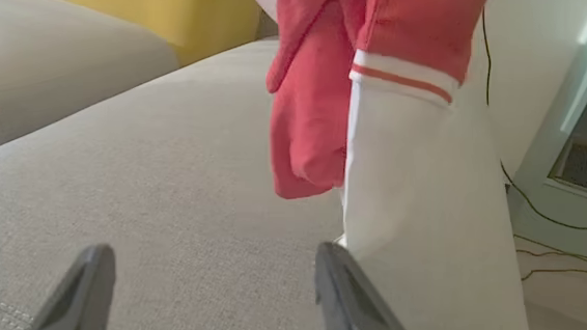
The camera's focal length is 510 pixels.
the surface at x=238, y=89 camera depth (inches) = 27.3
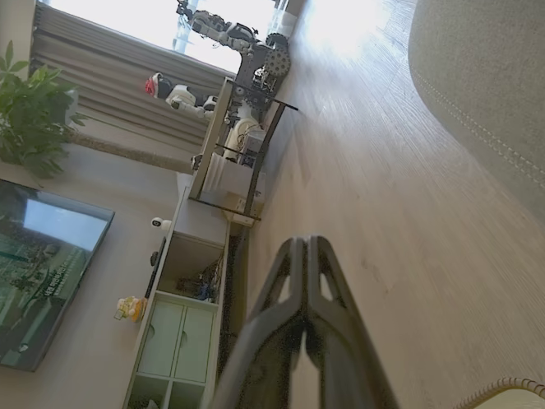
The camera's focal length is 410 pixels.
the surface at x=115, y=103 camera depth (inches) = 152.1
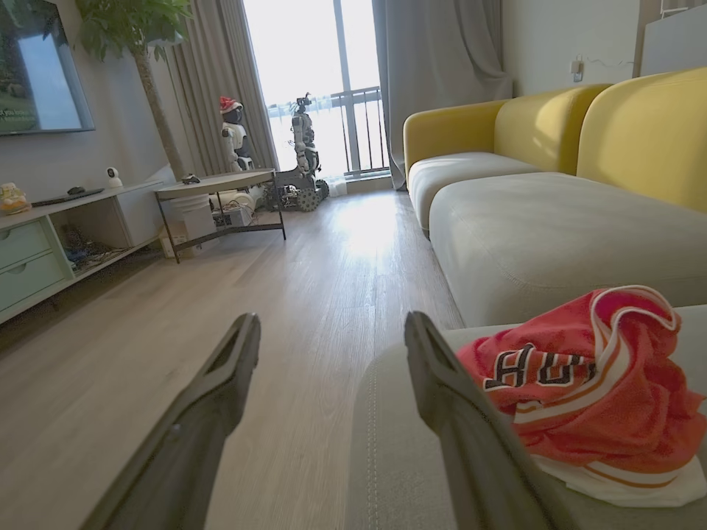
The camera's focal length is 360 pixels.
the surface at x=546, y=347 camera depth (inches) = 10.9
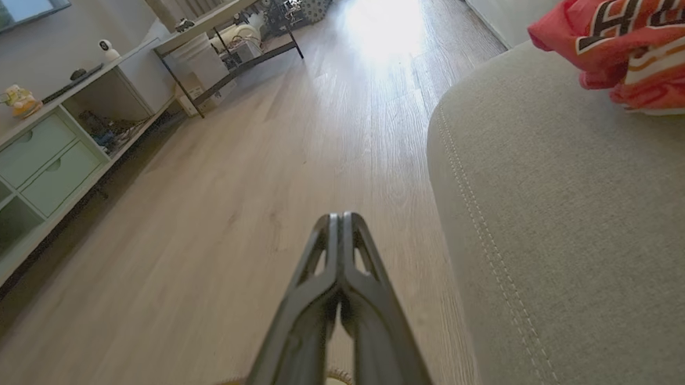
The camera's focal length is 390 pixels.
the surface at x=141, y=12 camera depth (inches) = 110.8
